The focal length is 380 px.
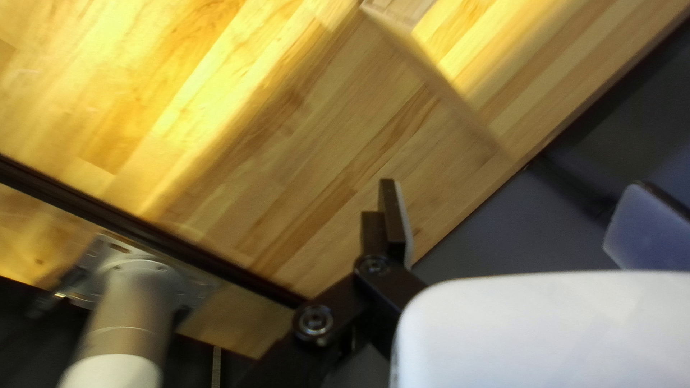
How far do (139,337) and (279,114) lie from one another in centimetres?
31.3

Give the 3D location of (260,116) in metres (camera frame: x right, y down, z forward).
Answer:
(-0.107, -0.105, 0.480)

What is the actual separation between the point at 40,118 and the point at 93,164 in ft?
0.23

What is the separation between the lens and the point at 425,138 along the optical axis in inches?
22.25

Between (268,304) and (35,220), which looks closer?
(35,220)

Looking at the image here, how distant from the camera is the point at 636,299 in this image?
7.2 cm

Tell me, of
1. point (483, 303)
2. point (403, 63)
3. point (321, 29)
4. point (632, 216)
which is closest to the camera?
point (483, 303)

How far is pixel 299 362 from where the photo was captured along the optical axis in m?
0.09

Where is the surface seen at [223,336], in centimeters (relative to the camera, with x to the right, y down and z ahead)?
(-21.1, 23.9, 66.0)

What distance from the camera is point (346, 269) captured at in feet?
2.16

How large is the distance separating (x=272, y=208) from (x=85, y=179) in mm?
232

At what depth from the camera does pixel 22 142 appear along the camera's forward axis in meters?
0.42

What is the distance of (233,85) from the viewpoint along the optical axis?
45.3 centimetres

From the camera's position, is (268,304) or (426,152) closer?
(426,152)

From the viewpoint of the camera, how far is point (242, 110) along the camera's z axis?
470 millimetres

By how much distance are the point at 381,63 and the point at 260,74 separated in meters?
0.15

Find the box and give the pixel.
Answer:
[432,70]

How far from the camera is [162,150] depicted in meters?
0.47
